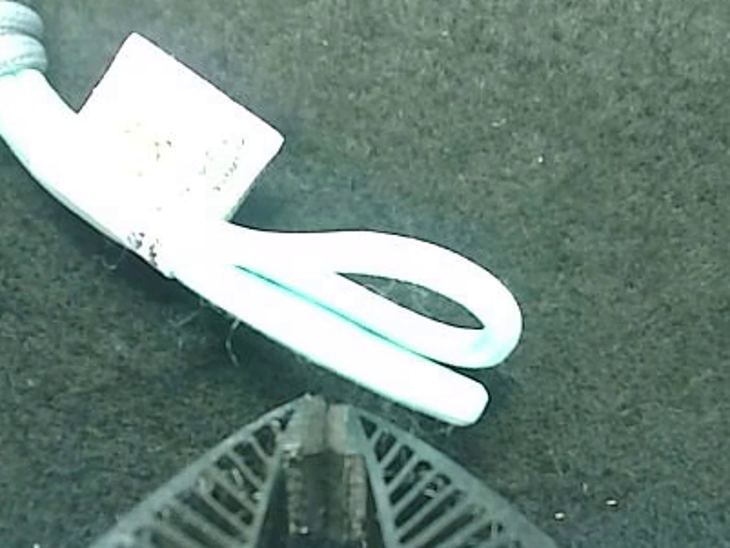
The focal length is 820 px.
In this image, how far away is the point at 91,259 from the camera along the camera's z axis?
14.3 centimetres

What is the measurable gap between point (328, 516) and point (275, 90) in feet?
0.242

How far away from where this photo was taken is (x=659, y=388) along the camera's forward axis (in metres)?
0.138

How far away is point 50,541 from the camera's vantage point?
139 mm

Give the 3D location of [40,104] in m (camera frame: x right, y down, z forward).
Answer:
(-0.053, -0.027, 0.138)

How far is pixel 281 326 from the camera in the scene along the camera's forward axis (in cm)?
12.8

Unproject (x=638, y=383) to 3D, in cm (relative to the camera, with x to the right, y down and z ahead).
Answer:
(4.7, 1.9, 13.8)

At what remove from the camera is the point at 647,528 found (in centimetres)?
13.5

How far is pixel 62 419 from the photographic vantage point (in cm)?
14.0

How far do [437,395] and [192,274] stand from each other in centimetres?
4.3

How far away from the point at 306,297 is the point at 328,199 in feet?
0.076

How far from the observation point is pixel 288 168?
145 millimetres

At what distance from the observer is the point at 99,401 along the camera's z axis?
14.0 centimetres

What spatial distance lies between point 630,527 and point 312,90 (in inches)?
3.67

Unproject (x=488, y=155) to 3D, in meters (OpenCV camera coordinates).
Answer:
(0.022, -0.021, 0.144)

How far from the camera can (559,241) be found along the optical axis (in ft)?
0.466

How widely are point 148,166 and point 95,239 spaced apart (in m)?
0.019
